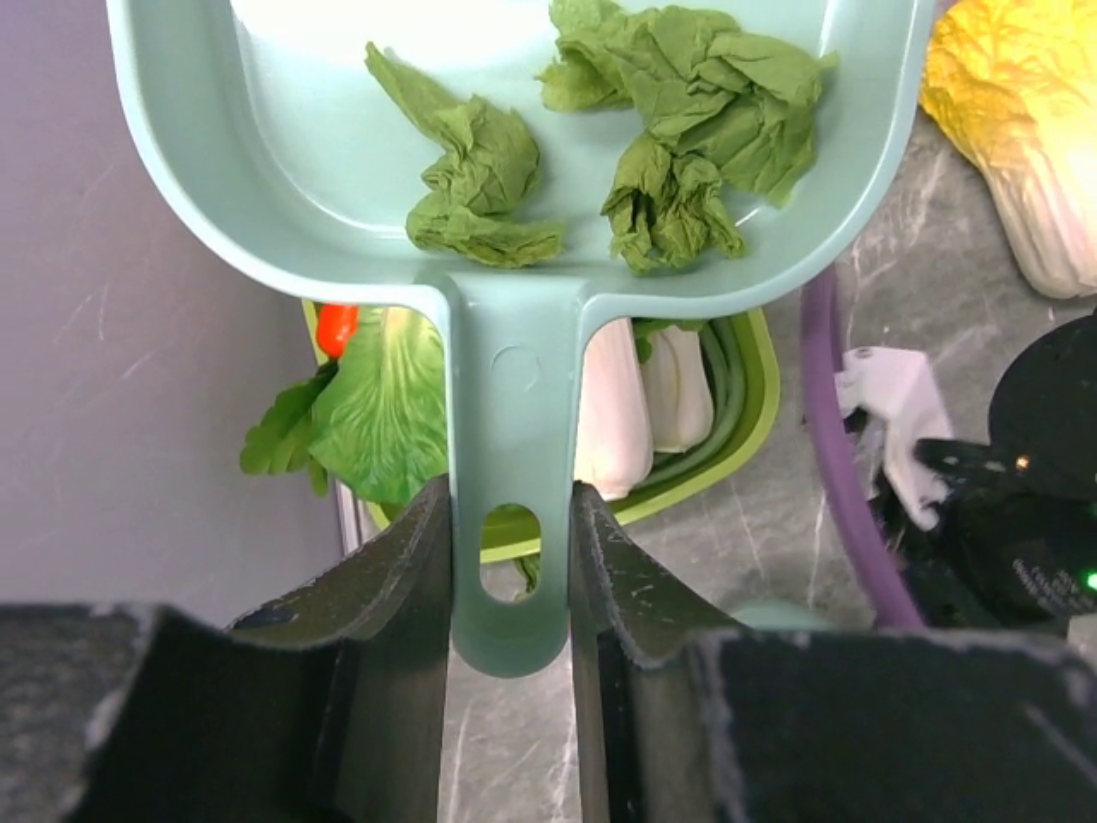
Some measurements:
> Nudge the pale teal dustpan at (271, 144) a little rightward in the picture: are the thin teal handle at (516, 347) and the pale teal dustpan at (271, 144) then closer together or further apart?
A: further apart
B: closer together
B
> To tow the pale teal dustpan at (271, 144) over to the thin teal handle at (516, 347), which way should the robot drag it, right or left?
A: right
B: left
A
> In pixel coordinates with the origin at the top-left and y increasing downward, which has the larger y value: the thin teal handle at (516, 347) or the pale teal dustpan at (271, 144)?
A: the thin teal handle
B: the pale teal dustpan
A
